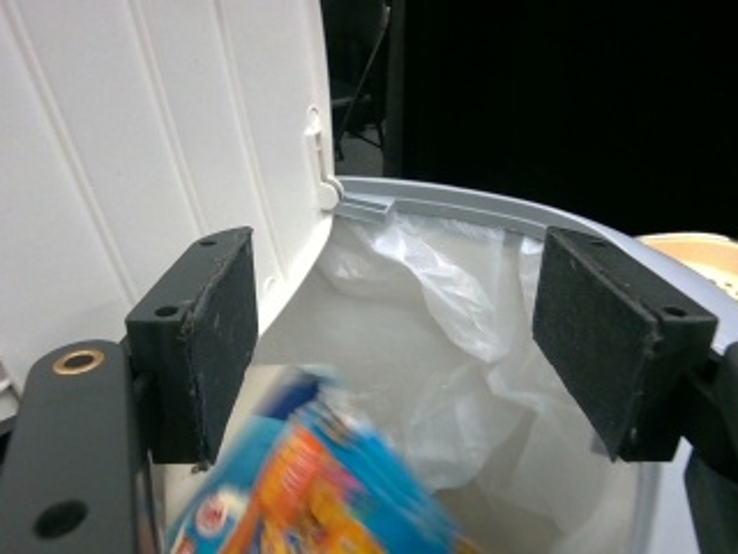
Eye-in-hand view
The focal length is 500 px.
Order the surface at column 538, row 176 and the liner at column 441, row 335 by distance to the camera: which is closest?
The liner at column 441, row 335.

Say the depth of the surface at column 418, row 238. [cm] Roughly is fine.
22 cm.

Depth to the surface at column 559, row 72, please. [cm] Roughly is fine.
125 cm.

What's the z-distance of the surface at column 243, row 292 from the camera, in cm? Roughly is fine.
10 cm.

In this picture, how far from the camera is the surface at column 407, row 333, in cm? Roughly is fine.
25 cm.

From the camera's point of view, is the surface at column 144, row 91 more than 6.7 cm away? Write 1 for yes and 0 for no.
1

